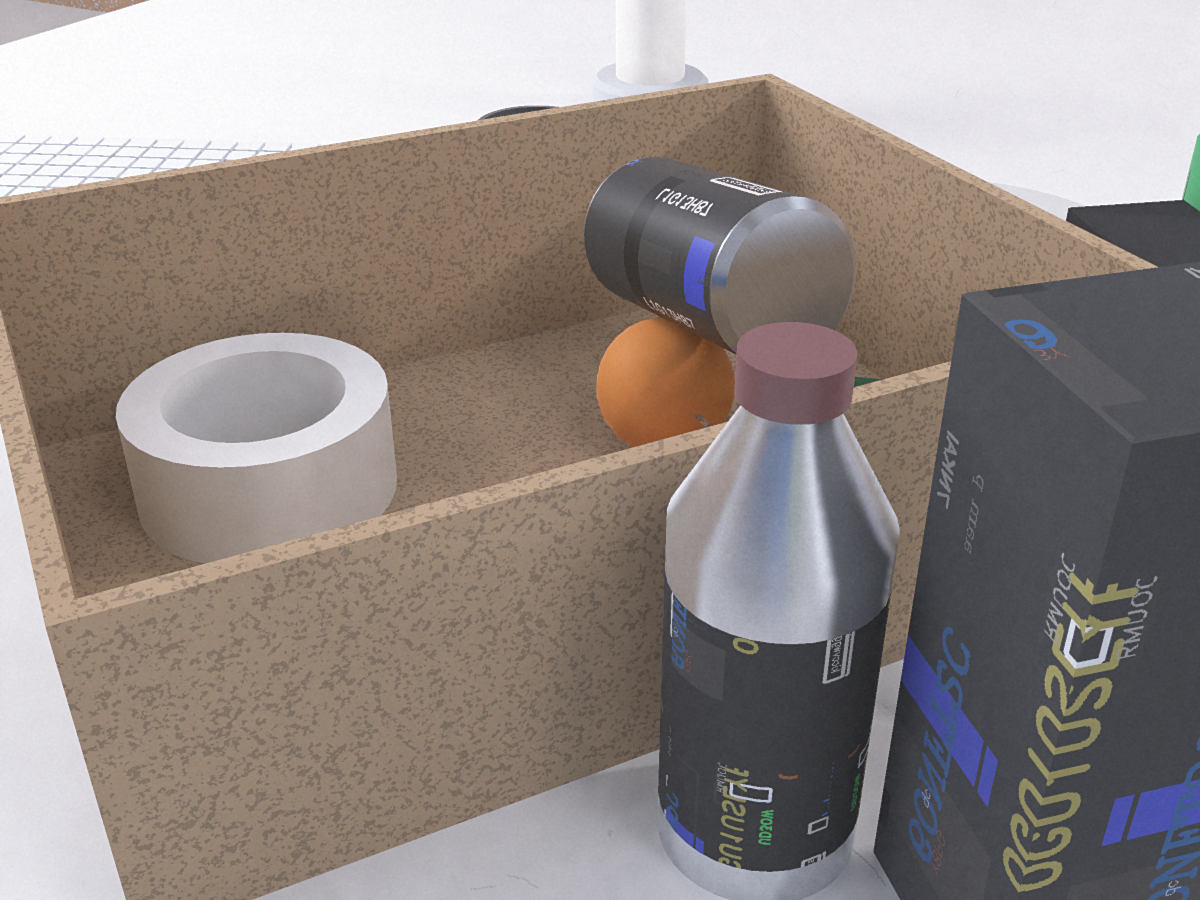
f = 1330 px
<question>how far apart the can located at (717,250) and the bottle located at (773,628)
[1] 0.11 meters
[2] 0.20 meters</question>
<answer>2</answer>
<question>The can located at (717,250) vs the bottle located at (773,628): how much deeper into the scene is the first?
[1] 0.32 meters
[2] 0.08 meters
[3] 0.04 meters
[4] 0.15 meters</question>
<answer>4</answer>
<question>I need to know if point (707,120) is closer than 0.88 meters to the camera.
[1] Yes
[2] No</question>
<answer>1</answer>
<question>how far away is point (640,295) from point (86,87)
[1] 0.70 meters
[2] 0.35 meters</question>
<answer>1</answer>
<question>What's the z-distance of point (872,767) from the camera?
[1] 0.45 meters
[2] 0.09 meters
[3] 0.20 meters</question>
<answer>1</answer>
